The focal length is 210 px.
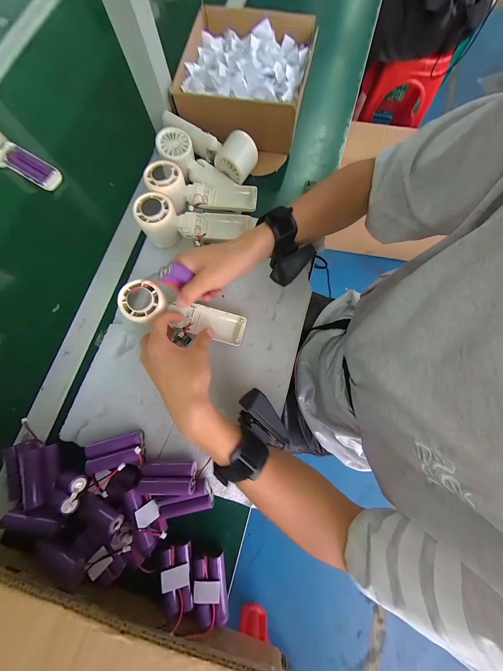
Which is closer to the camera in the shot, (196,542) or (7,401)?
(196,542)

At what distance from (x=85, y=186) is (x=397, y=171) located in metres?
0.802

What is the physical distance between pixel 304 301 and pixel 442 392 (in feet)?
0.637

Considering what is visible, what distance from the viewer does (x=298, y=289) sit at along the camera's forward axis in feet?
1.086

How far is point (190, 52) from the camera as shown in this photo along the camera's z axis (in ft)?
1.380

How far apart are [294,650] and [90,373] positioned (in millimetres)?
1201

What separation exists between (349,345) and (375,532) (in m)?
0.213

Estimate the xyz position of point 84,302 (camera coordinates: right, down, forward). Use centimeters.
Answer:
(-26.7, -5.3, 34.1)

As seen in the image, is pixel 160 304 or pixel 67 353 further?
pixel 67 353

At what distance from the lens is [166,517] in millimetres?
265

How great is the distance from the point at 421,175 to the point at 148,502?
0.491 m

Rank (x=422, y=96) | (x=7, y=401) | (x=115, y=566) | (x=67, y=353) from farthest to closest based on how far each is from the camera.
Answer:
(x=422, y=96) > (x=7, y=401) > (x=67, y=353) > (x=115, y=566)

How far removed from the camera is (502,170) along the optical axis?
0.179 metres

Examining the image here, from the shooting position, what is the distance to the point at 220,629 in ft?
0.776

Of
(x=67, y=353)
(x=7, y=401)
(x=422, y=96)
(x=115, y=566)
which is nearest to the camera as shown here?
(x=115, y=566)

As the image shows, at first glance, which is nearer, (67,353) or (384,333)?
(384,333)

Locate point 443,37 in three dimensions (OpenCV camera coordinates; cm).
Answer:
(71.1, -110.2, 78.6)

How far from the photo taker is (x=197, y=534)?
0.883 ft

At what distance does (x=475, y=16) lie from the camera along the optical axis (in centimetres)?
76.3

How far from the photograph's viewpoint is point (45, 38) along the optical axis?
1.271ft

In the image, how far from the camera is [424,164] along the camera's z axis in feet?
0.729

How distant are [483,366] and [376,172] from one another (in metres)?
0.250

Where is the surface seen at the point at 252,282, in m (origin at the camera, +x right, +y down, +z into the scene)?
(0.001, -0.082, 0.330)
